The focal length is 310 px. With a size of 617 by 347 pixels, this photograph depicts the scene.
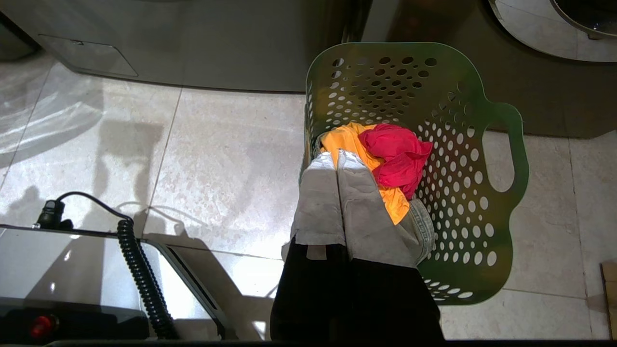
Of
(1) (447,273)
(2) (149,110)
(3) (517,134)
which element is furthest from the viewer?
(2) (149,110)

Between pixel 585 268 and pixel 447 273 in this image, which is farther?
pixel 585 268

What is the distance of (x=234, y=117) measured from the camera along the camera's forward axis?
2.466 feet

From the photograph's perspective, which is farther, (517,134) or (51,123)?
(51,123)

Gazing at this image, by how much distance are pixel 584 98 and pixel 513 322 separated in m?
0.476

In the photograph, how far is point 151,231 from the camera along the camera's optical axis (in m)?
0.668

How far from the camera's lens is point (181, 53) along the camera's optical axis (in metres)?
0.634

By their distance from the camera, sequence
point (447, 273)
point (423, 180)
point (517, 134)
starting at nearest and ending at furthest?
point (517, 134), point (447, 273), point (423, 180)

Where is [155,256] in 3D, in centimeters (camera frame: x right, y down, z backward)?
(-21.3, 11.5, -42.8)

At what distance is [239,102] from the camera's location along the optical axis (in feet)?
2.505

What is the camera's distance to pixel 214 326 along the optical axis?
414mm

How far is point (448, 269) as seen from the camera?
507 mm

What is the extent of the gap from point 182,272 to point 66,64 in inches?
24.39

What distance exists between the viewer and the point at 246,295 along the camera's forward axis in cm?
64.2

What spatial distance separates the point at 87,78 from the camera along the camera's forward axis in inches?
29.84

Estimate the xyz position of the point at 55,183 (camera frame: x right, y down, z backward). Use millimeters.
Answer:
(-564, 23, -685)

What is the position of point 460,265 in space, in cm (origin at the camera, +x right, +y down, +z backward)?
(23.6, 14.5, -48.6)

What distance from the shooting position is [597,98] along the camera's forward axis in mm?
592

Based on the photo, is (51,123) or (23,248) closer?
(23,248)

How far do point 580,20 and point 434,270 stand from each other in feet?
1.397

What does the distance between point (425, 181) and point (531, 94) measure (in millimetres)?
267

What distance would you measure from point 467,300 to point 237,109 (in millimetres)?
613

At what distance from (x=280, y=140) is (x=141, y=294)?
0.442 meters
